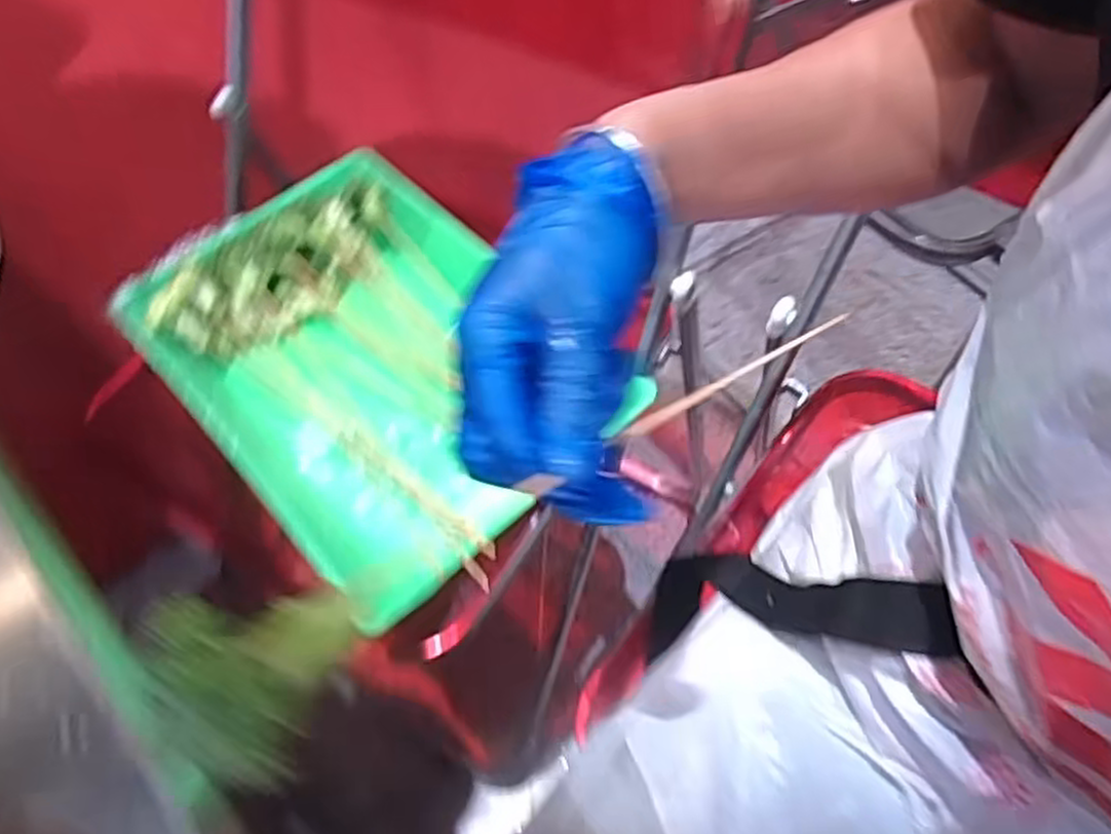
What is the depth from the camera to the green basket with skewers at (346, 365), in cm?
65.2
